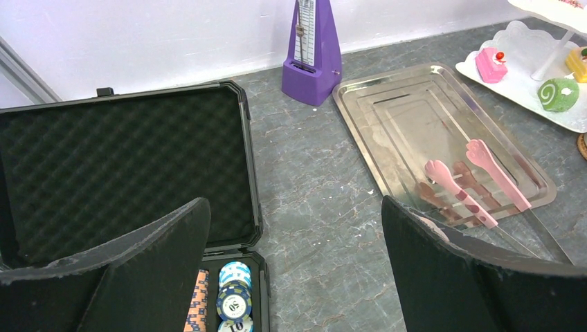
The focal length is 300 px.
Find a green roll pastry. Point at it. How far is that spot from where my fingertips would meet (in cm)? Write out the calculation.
Where the fingertips would meet: pixel (294, 204), depth ≈ 14.9 cm
Green roll pastry: pixel (559, 89), depth ≈ 51.8 cm
Forward = object depth − fingertip depth = 51.8 − 14.9 = 36.9 cm
Right of the fingertips ≈ 46.0 cm
Down from the fingertips ≈ -15.4 cm
Straight-line distance = √(forward² + right² + down²) = √(36.9² + 46.0² + (-15.4)²) = 60.9 cm
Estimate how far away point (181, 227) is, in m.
0.11
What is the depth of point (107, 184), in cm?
38.7
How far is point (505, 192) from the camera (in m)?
0.44
